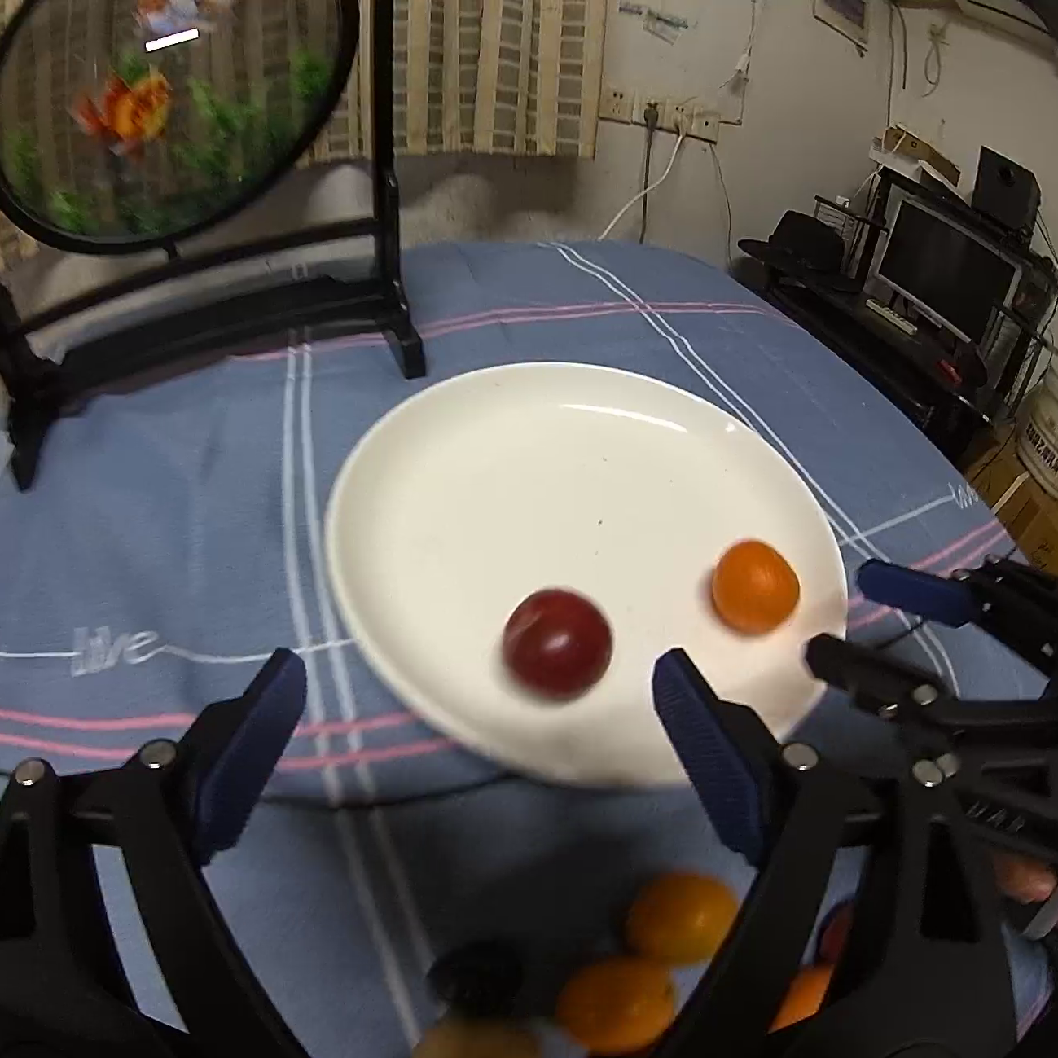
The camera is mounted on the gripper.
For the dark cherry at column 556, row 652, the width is 3.8 centimetres.
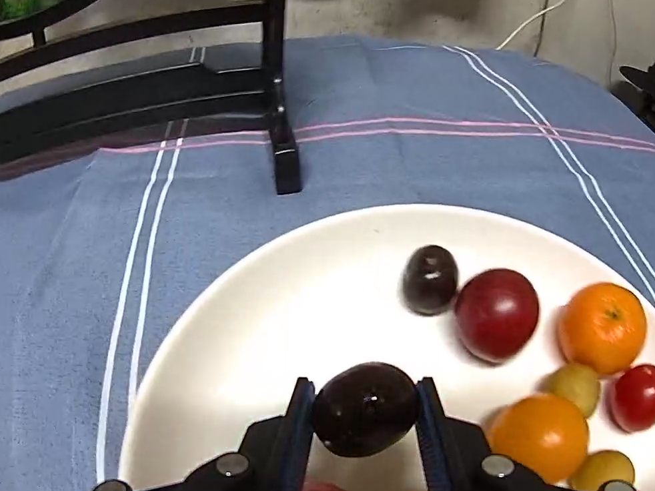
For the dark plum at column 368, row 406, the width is 3.0 centimetres.
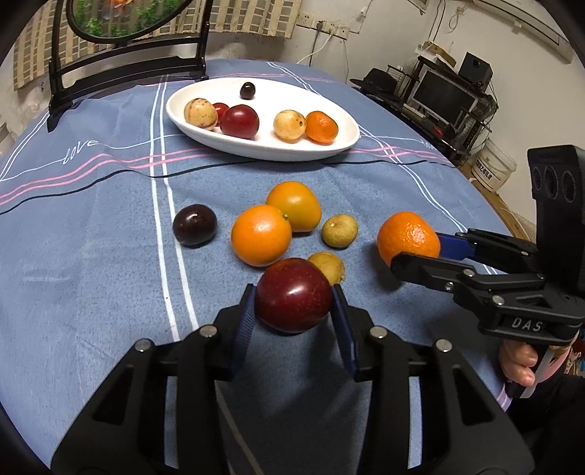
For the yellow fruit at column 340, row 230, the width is 2.7 centimetres.
